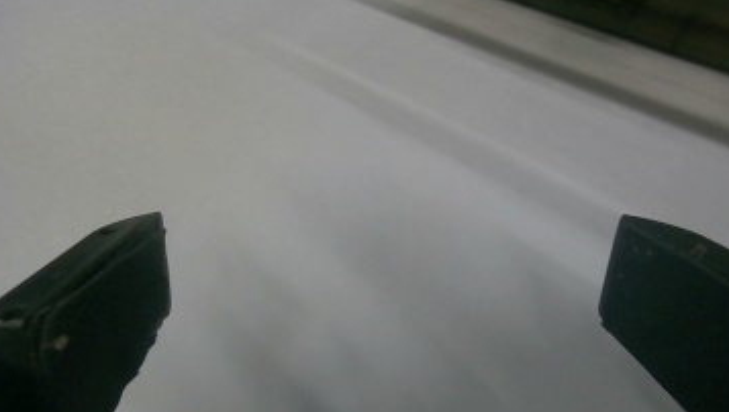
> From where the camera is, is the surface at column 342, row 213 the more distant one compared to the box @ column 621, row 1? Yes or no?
No
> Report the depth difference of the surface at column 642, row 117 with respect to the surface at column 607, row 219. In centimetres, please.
2.9 centimeters farther.
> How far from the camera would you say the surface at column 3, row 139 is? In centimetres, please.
Roughly 19.4 centimeters from the viewpoint.
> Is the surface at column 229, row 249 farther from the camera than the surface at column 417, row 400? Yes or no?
Yes
